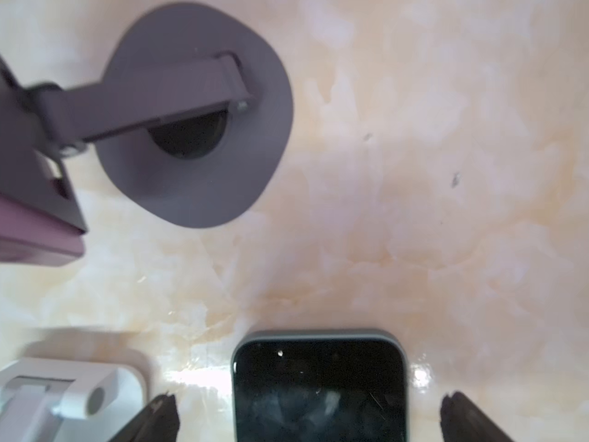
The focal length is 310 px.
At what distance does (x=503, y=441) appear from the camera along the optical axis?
6.8cm

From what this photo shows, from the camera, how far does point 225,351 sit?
135 millimetres

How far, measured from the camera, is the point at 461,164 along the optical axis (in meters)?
0.124

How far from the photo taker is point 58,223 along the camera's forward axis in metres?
0.089

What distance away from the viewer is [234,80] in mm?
118

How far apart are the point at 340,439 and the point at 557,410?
0.092m

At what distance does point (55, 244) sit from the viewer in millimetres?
82

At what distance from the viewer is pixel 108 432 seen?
0.140 metres

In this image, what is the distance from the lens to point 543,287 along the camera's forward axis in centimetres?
12.1

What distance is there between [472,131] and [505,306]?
6.9 centimetres

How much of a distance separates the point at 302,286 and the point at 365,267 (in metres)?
0.028

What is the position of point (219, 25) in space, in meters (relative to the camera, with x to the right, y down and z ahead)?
(-0.030, -0.075, 0.132)

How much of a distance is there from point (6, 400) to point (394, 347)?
150mm

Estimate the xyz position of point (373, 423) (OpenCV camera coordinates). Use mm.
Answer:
(32, 76, 119)

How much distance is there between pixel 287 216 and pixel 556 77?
119 mm

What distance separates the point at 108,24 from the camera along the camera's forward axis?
0.138 m

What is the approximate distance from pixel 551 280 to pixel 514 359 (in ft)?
0.112

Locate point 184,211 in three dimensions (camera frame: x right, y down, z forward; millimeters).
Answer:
(-47, -3, 135)
